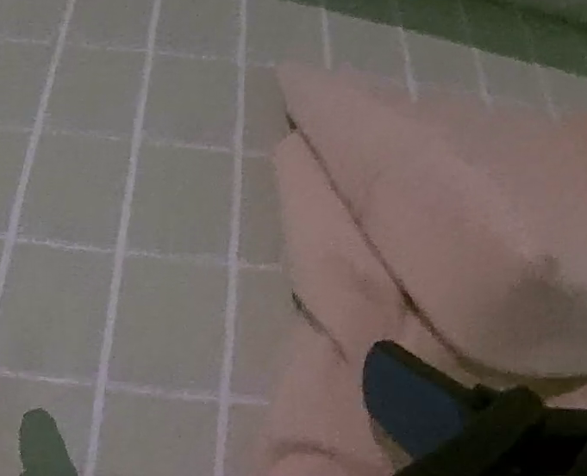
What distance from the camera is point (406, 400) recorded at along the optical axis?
122mm

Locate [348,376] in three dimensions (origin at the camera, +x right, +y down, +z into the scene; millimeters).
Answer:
(18, 43, 198)

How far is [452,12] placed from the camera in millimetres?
310

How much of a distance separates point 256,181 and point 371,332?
0.238ft

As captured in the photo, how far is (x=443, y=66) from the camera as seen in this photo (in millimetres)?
288

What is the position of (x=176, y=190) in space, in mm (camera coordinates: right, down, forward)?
(-42, -17, 227)

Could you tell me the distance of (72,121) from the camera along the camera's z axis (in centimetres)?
23.1

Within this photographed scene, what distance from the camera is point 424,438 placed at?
116 mm

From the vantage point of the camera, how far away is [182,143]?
23.7 centimetres

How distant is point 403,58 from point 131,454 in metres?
0.206

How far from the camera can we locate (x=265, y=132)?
0.813 feet

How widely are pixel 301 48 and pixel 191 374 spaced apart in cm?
15.2

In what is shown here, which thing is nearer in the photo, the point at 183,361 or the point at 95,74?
the point at 183,361

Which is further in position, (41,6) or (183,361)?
(41,6)

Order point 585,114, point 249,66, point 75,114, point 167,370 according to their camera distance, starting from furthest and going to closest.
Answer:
point 585,114
point 249,66
point 75,114
point 167,370

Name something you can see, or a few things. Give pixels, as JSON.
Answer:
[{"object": "pink garment", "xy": [507, 225]}]

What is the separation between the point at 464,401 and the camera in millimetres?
106

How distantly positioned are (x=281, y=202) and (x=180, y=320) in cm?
5.7
